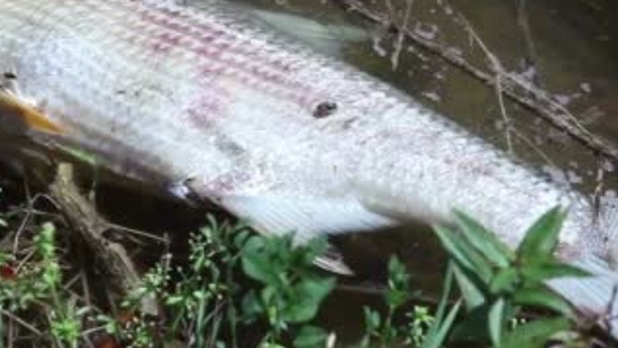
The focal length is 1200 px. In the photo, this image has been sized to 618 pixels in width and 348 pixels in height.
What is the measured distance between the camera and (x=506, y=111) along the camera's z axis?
3.79m

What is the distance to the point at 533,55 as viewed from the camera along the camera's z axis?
3.88 meters

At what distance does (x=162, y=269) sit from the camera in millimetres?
2910

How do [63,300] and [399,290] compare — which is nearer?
[399,290]

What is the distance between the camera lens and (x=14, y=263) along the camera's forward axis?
3.38 metres

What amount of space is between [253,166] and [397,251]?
53 cm

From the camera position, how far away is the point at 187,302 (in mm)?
2753

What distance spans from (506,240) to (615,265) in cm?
27

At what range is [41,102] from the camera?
3.51m

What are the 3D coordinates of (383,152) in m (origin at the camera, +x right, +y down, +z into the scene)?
(0.20, -0.06, 3.25)

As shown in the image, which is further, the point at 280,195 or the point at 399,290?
the point at 280,195

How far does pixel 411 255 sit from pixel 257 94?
25.6 inches

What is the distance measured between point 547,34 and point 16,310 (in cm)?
191

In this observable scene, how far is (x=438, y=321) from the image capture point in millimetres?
2681

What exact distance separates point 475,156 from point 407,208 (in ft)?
0.74

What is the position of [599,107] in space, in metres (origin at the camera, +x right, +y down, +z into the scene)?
(0.90, -0.21, 3.78)

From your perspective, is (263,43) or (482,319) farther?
(263,43)

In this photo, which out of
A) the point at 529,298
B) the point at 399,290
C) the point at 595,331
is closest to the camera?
the point at 529,298

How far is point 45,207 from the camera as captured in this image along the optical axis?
3638mm

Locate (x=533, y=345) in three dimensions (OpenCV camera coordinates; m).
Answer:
(0.37, 0.28, 2.02)

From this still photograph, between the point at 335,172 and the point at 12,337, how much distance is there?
964mm

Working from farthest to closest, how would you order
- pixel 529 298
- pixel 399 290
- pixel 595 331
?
pixel 595 331, pixel 399 290, pixel 529 298

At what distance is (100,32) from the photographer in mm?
3574
